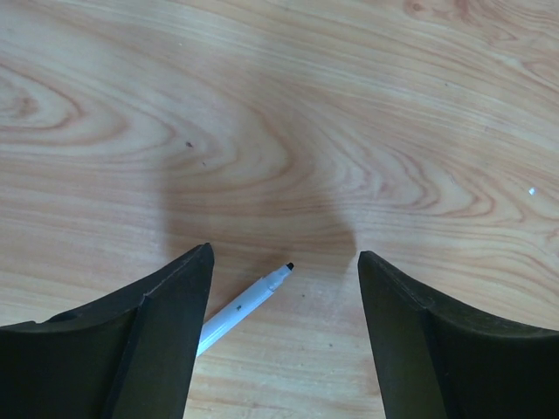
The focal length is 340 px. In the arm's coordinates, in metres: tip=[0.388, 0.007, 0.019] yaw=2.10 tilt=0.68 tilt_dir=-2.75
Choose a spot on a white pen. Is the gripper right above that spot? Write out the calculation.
White pen: at (263, 288)
Where the gripper would land: (281, 249)
Error right in the image ≈ -0.008 m
Error up in the image ≈ -0.018 m
Image right, in the arm's axes = (cos(yaw), sin(yaw)) = (cos(2.10), sin(2.10)) = (-0.505, 0.863)
Image up, in the arm's axes = (-sin(yaw), cos(yaw)) = (-0.863, -0.505)
Move = error right × image right + error up × image up = -0.008 × (-0.505, 0.863) + (-0.018) × (-0.863, -0.505) = (0.020, 0.002) m
New position = tip + move = (0.388, 0.007) + (0.020, 0.002) = (0.408, 0.009) m
Length of the move = √(0.020² + 0.002²) = 0.02010 m
Lined up (within 0.02 m)? 0.02010 ≥ 0.02, so no
